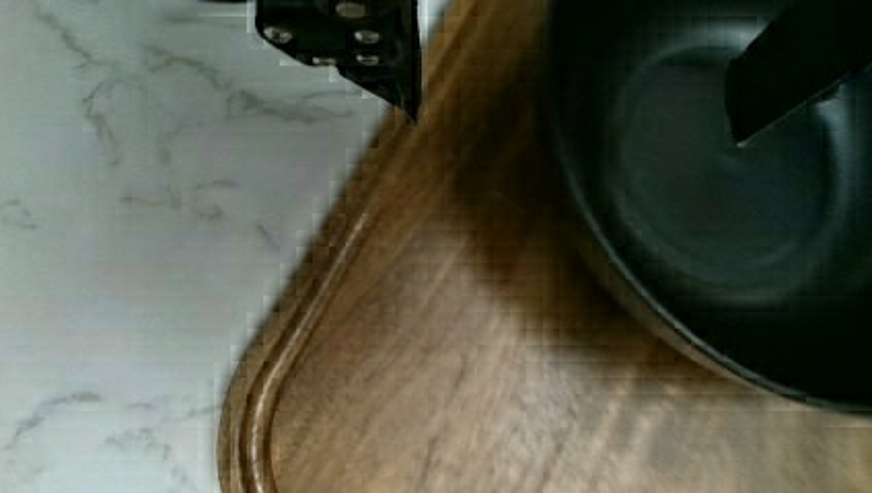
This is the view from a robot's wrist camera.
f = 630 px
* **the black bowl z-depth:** 22.5 cm
